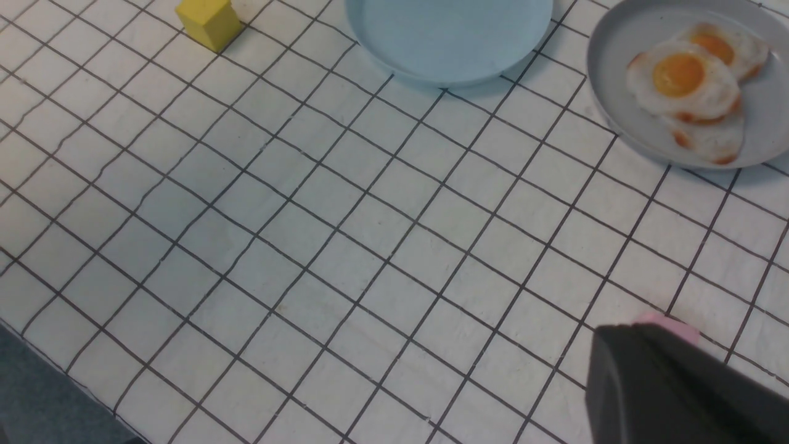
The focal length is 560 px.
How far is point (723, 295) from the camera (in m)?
0.415
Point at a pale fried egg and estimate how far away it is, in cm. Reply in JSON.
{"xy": [683, 87], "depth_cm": 46.4}
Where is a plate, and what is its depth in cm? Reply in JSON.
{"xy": [447, 44], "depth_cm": 50.9}
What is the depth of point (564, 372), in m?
0.396
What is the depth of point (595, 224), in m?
0.439
